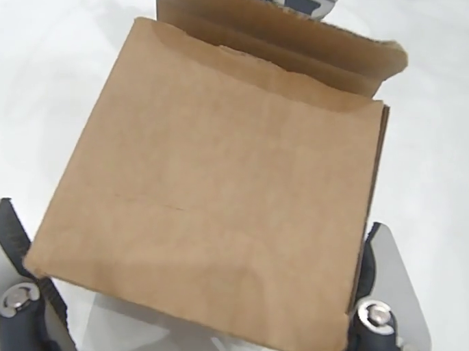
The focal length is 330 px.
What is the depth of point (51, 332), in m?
0.08
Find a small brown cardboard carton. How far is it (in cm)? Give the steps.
Pixel: (212, 196)
Edge pixels: (180, 318), (277, 6)
Size in pixels = sqrt((277 - 180)**2 + (318 - 6)**2) = 327 px
Real size ~ 8.4 cm
Depth = focal length * real size / size in pixels = 330 * 8.4 / 327 = 8.5 cm
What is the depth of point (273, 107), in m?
0.10
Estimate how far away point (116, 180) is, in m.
0.09
